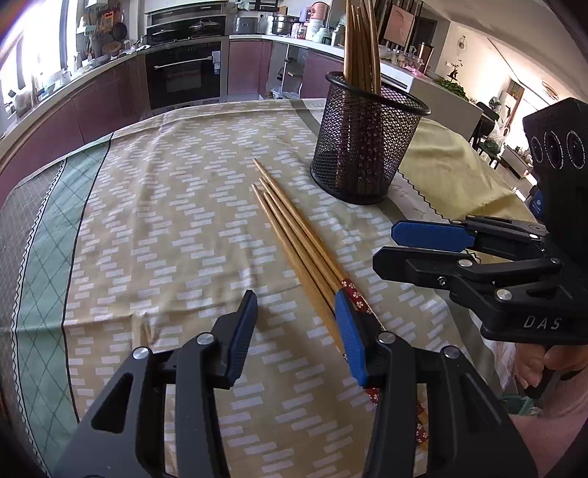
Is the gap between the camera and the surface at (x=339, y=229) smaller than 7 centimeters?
No
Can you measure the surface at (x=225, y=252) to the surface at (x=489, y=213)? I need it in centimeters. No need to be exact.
That's roughly 32 centimeters.
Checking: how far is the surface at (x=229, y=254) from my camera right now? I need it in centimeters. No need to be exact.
The depth is 14 centimeters.
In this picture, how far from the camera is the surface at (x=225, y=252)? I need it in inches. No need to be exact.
The depth is 6 inches.
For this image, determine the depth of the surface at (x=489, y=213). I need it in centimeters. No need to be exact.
Estimated at 22 centimeters.
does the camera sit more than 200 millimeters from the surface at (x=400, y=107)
No
